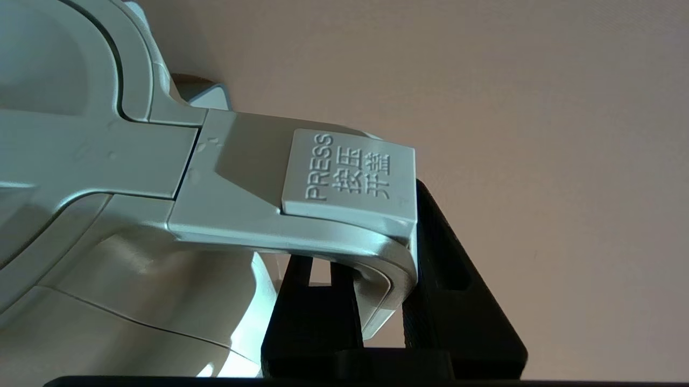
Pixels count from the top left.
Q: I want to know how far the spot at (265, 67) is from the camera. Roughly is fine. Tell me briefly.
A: From where the picture was taken, the spot at (265, 67) is about 0.35 metres away.
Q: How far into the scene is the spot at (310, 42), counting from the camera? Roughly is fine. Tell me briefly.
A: The range from the camera to the spot at (310, 42) is 0.31 metres.
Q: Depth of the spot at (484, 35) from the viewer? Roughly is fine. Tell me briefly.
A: From the lens, the spot at (484, 35) is about 0.27 metres away.
